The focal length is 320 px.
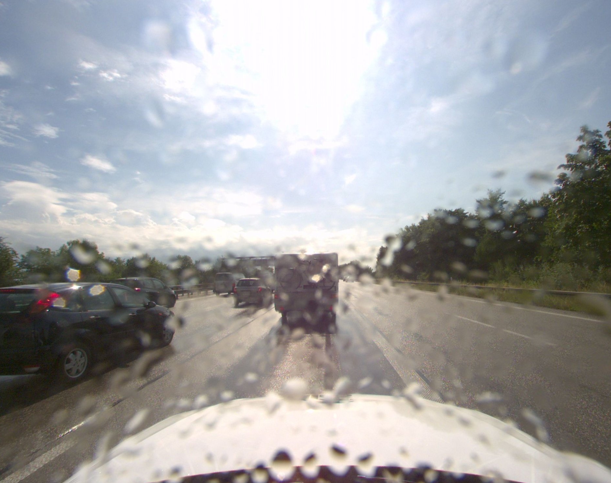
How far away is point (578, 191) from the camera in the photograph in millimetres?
14727

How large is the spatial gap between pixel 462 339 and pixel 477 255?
24.2 m

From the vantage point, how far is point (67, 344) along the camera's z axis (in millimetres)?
4624

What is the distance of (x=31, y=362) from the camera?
400 centimetres

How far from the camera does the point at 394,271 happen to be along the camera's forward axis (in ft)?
216

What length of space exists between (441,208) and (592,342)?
32.2m

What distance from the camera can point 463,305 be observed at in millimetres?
14546

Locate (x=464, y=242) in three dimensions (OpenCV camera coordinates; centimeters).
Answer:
(1696, 17, 3274)

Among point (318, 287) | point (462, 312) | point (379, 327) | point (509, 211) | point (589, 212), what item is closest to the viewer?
point (379, 327)

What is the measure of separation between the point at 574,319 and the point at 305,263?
29.3ft

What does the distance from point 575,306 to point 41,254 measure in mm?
70391

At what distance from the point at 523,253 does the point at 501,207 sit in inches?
193

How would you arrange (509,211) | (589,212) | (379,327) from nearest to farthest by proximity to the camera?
(379,327)
(589,212)
(509,211)

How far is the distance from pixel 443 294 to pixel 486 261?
696cm

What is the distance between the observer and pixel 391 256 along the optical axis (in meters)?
61.8

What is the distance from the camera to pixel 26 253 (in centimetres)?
5528

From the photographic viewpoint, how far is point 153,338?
265 inches

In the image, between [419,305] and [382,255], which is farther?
[382,255]

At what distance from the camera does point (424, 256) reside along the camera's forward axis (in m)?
44.9

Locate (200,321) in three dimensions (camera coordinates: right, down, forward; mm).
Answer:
(-3608, 2775, 10952)

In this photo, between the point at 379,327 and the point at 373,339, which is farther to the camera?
the point at 379,327

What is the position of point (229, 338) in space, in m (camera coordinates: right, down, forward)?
(-1.85, 2.40, 7.74)

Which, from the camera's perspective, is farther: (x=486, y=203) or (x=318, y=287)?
(x=486, y=203)
